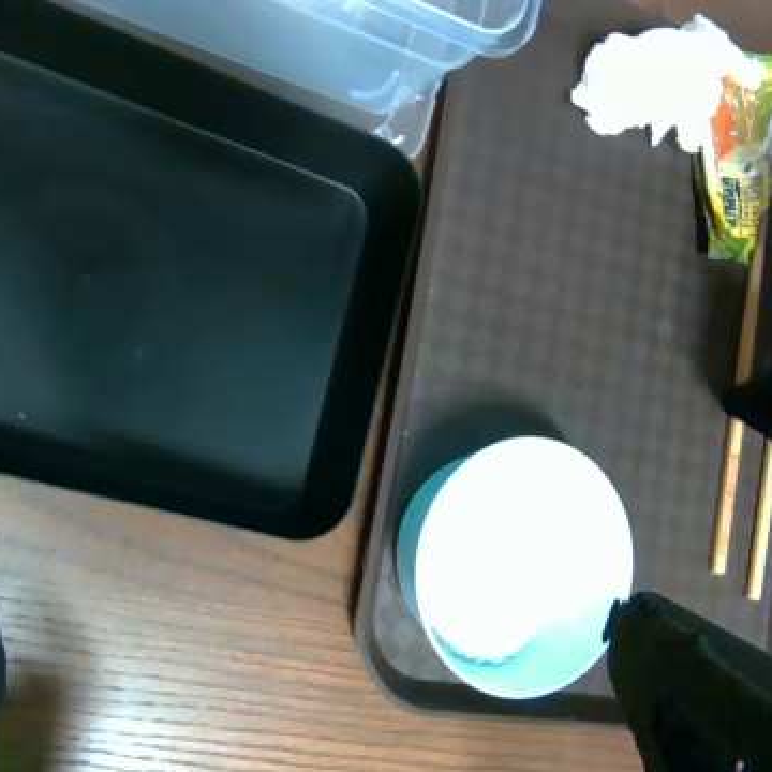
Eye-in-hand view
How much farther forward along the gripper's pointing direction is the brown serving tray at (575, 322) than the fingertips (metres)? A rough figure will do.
It's 0.30 metres.
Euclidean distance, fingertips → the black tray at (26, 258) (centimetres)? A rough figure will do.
My estimate: 26 centimetres.
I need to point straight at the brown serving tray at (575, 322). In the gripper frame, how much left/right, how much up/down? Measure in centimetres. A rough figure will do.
Move 16 centimetres right and 7 centimetres down.
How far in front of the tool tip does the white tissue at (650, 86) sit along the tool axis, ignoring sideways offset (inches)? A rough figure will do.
Around 14 inches to go.
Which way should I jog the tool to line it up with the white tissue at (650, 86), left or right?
right
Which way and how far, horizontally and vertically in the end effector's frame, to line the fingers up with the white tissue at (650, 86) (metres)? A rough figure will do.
It's 0.20 metres right and 0.05 metres up.
